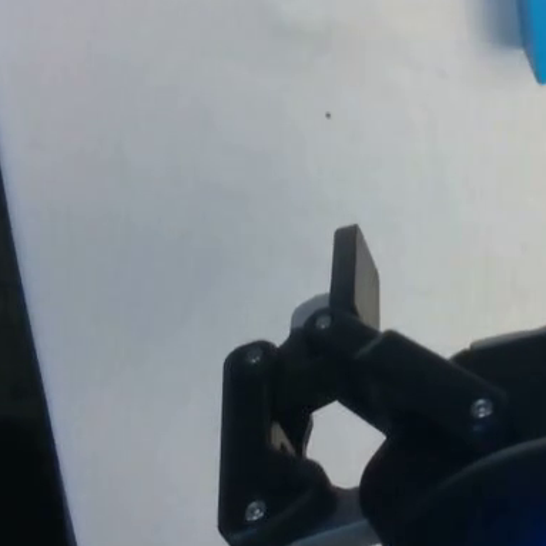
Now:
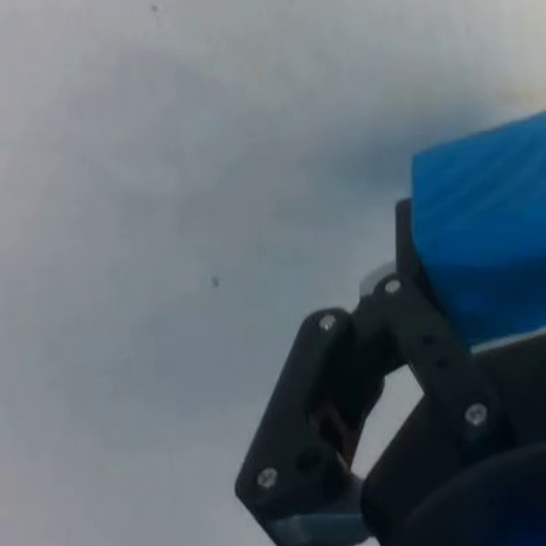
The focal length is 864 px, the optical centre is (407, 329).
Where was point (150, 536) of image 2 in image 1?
[214, 372]
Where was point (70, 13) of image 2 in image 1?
out of view
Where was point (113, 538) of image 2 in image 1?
[181, 372]
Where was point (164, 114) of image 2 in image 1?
out of view
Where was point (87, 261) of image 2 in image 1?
[229, 90]
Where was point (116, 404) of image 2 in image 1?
[218, 232]
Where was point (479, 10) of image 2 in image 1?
out of view
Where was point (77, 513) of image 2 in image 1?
[156, 344]
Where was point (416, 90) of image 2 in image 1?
out of view
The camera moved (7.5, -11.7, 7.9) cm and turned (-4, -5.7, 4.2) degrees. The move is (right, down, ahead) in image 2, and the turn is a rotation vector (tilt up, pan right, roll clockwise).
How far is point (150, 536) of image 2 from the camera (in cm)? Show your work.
In image 1: (214, 372)
Lens distortion: small
With the camera's turn undone = (214, 372) rotated by (4, 5.7, -4.2) degrees = (304, 322)
Parallax in y = 322 - 536 = -214 px
Pixels from centre = 322 - 329 = -7 px
Depth = (focal length * move down - pixels from centre * move ahead) / parallax = (864 * (-11.7) - (-7) * 7.9) / (-214) = (-10108.8 - (-55.3)) / (-214) = -10053.5 / (-214) = 47.0 cm
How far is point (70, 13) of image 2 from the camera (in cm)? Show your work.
In image 1: out of view, so can't triangulate
Estimated depth: about 28.9 cm
